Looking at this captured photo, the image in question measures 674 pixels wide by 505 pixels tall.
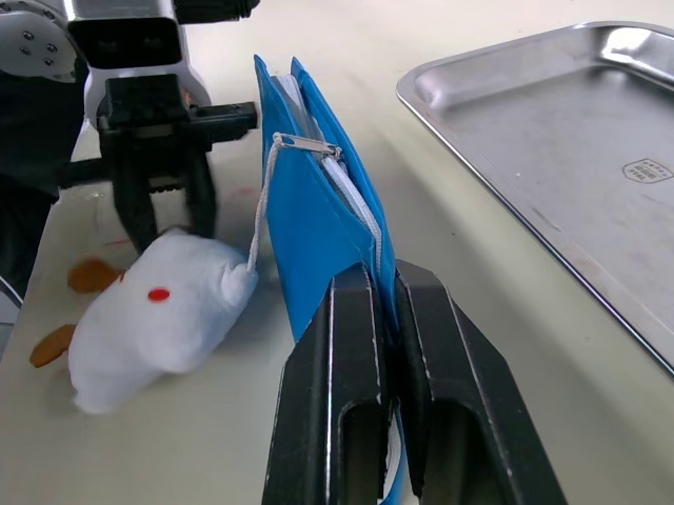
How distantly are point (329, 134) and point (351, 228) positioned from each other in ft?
0.148

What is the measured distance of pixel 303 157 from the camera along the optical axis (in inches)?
5.00

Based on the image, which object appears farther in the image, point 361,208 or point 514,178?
point 514,178

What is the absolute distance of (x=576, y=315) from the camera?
6.30 inches

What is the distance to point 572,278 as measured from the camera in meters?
0.173

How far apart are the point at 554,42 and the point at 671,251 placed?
0.202 meters

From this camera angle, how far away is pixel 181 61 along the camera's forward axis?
0.204 m

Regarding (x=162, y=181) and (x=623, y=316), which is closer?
(x=623, y=316)

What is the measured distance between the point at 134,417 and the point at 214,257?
66 millimetres

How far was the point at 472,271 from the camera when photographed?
0.596ft

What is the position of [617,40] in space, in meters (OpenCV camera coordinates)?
(0.215, -0.158, 0.310)

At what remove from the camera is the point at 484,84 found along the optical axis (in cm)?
30.0

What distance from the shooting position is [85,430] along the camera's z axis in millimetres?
149

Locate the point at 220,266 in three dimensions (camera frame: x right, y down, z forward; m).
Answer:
(-0.046, 0.007, 0.165)

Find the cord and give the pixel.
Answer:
(263, 199)

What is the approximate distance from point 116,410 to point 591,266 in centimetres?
19.0

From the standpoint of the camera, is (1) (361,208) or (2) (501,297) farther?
(2) (501,297)

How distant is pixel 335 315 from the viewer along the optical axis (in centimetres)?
7.1
